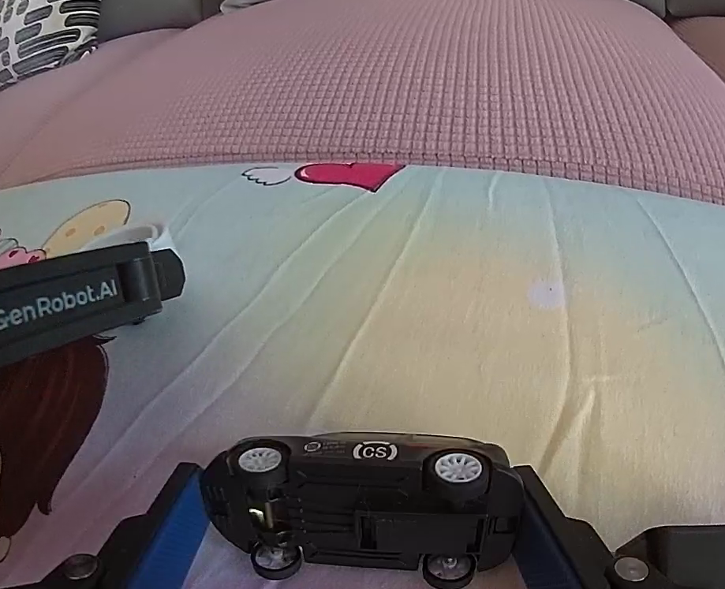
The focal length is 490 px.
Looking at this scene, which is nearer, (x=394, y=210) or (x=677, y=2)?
(x=394, y=210)

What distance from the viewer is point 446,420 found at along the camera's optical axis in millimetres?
133

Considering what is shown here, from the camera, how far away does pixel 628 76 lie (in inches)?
11.36

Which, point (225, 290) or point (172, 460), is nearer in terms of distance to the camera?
point (172, 460)

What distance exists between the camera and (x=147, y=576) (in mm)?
69

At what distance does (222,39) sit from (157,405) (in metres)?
0.465

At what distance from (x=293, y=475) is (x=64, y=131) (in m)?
0.484

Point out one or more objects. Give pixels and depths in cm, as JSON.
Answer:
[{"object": "black toy car", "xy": [361, 506], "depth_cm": 9.3}]

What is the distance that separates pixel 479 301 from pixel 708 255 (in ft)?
0.334

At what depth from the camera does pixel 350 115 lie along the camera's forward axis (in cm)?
29.1

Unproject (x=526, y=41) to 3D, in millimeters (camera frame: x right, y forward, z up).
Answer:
(131, 336, 205)

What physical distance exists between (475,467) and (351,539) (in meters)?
0.033

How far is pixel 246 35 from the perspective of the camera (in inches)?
18.06

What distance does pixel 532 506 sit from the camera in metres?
0.088

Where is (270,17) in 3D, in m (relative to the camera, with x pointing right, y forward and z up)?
(-0.103, 0.492, 0.324)

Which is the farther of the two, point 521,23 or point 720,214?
point 521,23

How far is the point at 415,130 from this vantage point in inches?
10.55

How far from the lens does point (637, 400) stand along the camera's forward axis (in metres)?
0.125
